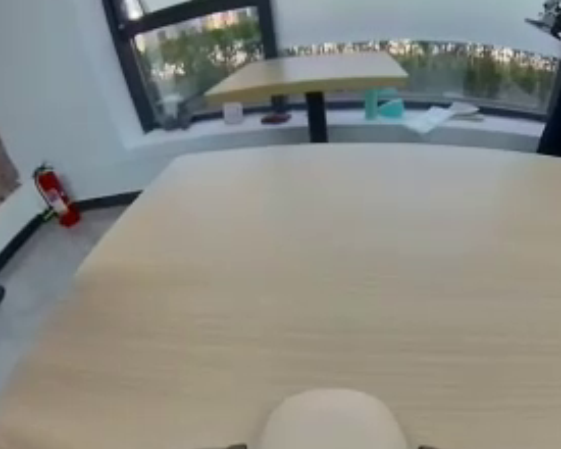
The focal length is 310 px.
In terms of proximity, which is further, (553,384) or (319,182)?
(319,182)

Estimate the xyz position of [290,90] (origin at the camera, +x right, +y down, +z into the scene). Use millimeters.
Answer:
(23, -388, 896)

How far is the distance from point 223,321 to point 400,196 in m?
0.177

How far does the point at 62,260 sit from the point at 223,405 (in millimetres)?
2125

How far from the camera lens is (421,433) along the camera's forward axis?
10.6cm

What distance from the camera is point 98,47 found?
1666mm

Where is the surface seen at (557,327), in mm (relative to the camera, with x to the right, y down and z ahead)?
(162, 53, 130)

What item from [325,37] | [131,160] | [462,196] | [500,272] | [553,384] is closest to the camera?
[553,384]

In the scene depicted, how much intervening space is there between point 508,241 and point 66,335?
335mm

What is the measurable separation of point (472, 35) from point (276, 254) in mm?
1915

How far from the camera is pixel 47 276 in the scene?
168.0cm

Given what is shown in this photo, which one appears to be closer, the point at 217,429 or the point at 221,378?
the point at 217,429

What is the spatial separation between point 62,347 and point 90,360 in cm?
3.5

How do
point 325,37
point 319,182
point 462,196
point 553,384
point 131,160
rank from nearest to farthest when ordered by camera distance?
point 553,384 < point 462,196 < point 319,182 < point 325,37 < point 131,160

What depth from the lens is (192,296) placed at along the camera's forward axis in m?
0.203

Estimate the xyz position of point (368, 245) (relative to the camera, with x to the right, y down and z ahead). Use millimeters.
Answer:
(61, 14, 212)

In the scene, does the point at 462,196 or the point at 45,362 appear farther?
the point at 462,196

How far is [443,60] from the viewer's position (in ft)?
5.113

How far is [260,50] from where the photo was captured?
5.717ft

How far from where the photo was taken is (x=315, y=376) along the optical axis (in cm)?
14.1

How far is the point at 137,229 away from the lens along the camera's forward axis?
284mm

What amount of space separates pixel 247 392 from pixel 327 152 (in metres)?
0.268

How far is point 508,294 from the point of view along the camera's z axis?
0.156 metres
